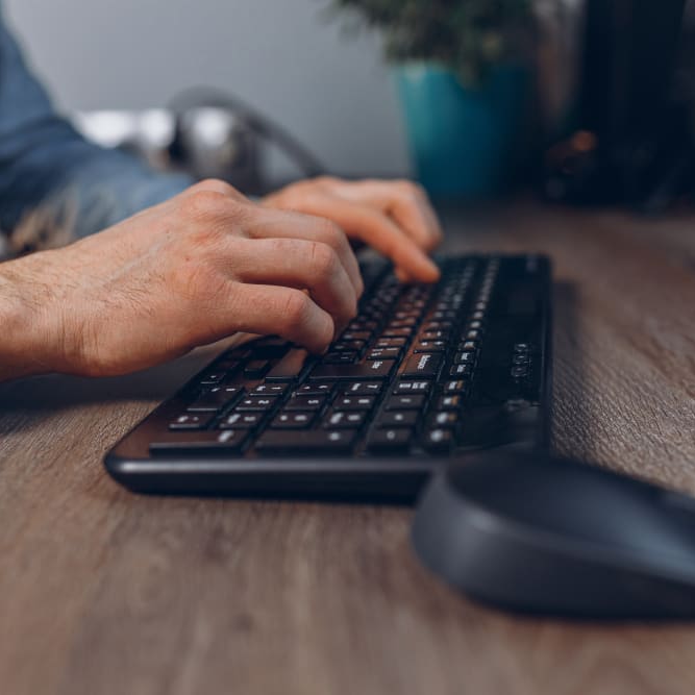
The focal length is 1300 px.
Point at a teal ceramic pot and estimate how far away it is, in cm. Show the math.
Location: (462, 127)
Edge pixels: (443, 67), (481, 197)
Apparent size = √((481 - 443)² + (197 - 67)²) = 135 px
Actual size ≈ 13.4 cm
Distance from the camera = focal length · actual size / apparent size = 1300 · 13.4 / 135 = 129.0 cm
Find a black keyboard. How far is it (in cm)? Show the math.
Location: (363, 393)
Edge pixels: (116, 477), (547, 330)
Apparent size = √((547 - 116)² + (477 - 330)²) = 455 px
Actual size ≈ 17.4 cm
Distance from the camera = focal length · actual size / apparent size = 1300 · 17.4 / 455 = 49.7 cm
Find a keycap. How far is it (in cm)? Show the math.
Location: (305, 441)
Edge pixels: (255, 443), (355, 439)
Apparent size = √((355 - 255)² + (443 - 439)²) = 100 px
Actual size ≈ 3.5 cm
Distance from the camera = focal length · actual size / apparent size = 1300 · 3.5 / 100 = 45.5 cm
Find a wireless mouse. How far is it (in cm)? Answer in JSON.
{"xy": [580, 541], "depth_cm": 38.0}
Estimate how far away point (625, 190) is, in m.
1.17
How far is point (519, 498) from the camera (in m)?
0.39
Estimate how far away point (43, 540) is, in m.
0.45
